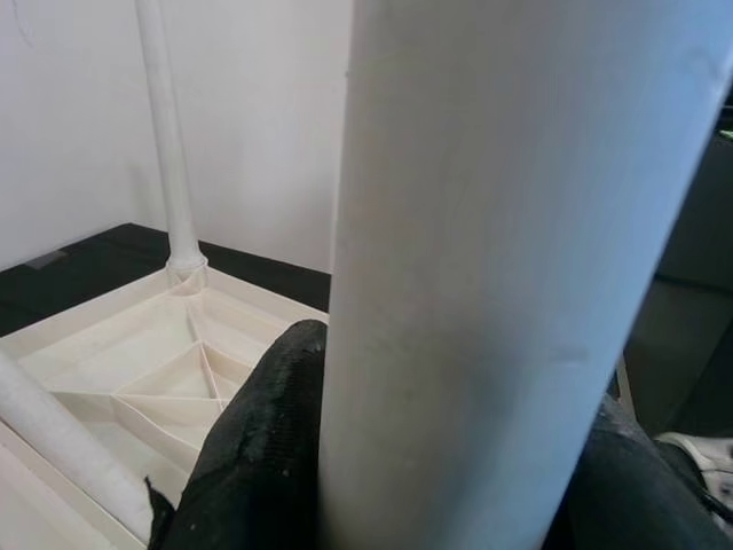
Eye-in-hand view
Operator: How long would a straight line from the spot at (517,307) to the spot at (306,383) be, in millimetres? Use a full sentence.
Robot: distance from the spot at (517,307) to the spot at (306,383) is roughly 33 mm
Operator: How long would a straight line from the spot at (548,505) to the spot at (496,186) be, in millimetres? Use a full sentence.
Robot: distance from the spot at (548,505) to the spot at (496,186) is roughly 43 mm
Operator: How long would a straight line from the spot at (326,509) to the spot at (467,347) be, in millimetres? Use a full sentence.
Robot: distance from the spot at (326,509) to the spot at (467,347) is roughly 29 mm
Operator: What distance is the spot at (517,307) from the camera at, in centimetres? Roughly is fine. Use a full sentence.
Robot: The spot at (517,307) has a depth from the camera of 5 cm.
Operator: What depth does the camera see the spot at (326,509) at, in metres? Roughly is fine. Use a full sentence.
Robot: Relative to the camera, the spot at (326,509) sits at a depth of 0.06 m.
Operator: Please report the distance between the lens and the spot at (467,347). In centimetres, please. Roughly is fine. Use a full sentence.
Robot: From the lens, the spot at (467,347) is about 6 cm away.
